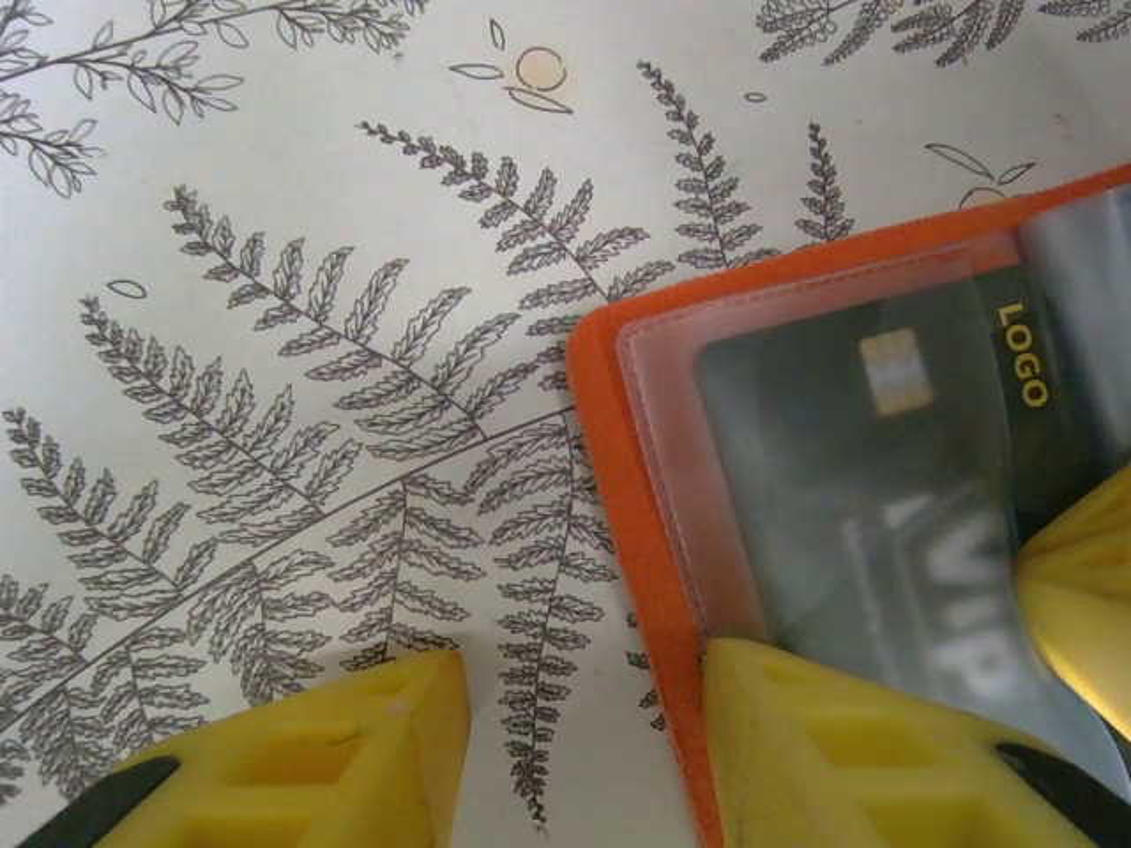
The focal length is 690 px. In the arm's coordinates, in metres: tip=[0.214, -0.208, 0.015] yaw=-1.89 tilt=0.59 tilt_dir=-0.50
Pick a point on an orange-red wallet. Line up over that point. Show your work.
Orange-red wallet: at (612, 424)
Where the gripper would land: (582, 672)
Gap right in the image ≈ 0.005 m
Gap up in the image ≈ 0.034 m
Image right, in the arm's axes = (cos(yaw), sin(yaw)) = (cos(-1.89), sin(-1.89)) = (-0.314, -0.949)
Image up, in the arm's axes = (-sin(yaw), cos(yaw)) = (0.949, -0.314)
Move = gap right × image right + gap up × image up = 0.005 × (-0.314, -0.949) + 0.034 × (0.949, -0.314) = (0.031, -0.015) m
New position = tip + move = (0.214, -0.208) + (0.031, -0.015) = (0.245, -0.223) m
Length of the move = √(0.031² + (-0.015)²) = 0.034 m
Lined up before moving (within 0.02 m)? 0.034 ≥ 0.02, so no
